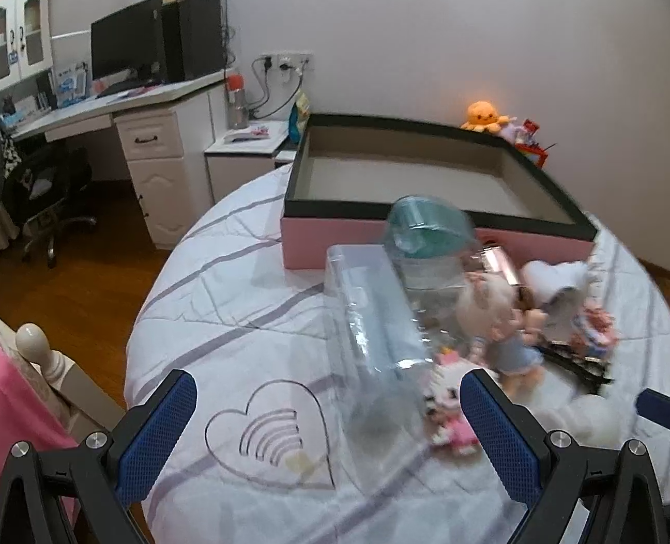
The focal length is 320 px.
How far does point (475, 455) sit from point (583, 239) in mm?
211

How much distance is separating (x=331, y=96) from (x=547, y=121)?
3.401ft

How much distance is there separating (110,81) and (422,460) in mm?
2050

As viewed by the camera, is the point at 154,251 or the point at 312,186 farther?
the point at 154,251

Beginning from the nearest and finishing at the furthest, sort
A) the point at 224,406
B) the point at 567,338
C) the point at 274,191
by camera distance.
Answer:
the point at 224,406 < the point at 567,338 < the point at 274,191

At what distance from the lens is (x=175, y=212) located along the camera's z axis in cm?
119.0

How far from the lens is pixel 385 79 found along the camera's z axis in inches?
47.22

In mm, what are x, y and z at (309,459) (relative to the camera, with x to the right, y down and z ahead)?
(-12, 91, 136)

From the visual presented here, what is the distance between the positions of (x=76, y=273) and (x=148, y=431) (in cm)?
165.3

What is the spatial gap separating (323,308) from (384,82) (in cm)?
133.4

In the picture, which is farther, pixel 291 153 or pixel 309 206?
pixel 291 153

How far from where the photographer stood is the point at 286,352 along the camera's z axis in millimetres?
183

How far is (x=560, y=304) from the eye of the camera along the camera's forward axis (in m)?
0.189

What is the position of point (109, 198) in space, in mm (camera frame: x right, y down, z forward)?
(-1505, -509, 1711)

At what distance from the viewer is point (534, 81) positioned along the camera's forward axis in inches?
40.92

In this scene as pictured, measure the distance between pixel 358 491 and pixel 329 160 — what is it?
1.174 ft

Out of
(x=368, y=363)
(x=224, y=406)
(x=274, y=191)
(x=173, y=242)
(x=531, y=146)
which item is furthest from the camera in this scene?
(x=173, y=242)

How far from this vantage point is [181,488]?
11.8 centimetres

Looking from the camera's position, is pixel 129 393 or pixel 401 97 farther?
pixel 401 97

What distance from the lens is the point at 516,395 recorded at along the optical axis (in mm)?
164

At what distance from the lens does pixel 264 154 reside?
44.46 inches

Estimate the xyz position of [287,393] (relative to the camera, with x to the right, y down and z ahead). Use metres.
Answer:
(-0.026, 0.066, 0.163)

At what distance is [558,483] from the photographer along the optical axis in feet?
0.151
